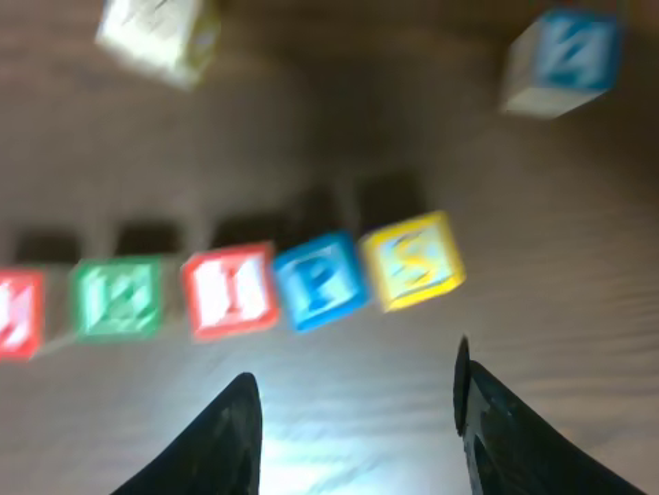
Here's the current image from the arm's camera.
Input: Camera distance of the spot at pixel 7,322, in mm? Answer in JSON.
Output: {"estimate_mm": 165}
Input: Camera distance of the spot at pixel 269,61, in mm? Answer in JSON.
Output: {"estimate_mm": 197}
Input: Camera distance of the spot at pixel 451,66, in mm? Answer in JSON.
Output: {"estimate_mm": 199}
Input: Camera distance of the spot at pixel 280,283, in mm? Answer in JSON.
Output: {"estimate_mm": 170}
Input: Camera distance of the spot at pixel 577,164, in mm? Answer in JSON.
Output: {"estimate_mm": 202}
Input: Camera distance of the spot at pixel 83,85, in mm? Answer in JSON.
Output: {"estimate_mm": 195}
